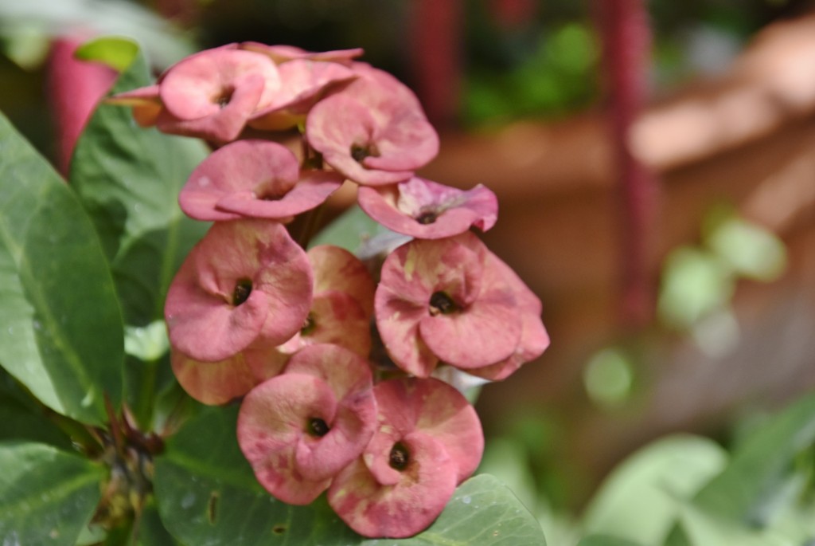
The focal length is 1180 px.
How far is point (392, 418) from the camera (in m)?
0.195
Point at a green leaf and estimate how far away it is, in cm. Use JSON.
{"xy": [138, 199], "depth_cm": 23.5}
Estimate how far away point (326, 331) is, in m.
0.201
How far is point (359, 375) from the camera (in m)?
0.194
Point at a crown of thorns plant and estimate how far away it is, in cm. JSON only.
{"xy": [330, 304], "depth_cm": 20.1}
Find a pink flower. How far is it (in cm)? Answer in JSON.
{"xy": [207, 93], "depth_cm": 21.4}
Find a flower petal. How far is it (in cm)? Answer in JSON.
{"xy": [429, 207], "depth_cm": 20.6}
